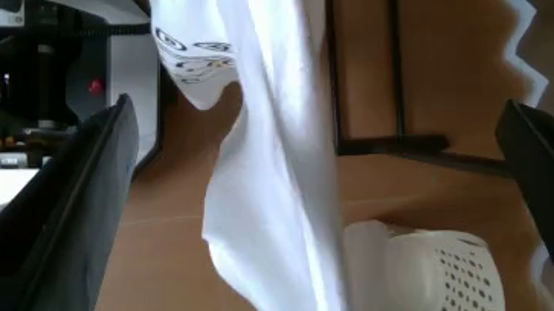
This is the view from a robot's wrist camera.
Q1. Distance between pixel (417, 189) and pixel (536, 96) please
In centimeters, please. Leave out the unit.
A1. 36.8

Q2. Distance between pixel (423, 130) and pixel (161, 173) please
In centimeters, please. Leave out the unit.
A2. 61.1

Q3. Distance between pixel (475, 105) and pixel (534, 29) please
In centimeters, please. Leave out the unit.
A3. 23.4

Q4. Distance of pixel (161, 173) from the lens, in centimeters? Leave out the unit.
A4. 110.5

